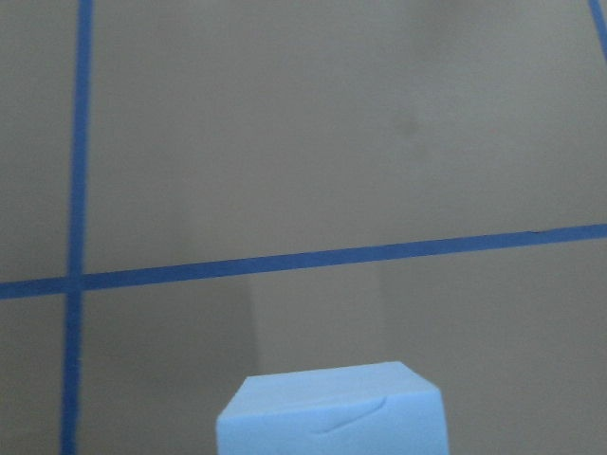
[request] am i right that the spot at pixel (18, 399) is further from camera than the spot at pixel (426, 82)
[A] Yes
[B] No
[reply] [B]
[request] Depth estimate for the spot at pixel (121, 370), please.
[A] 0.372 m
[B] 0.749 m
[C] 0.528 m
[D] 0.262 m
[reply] [D]
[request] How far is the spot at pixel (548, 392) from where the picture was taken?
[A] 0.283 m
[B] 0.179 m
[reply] [A]
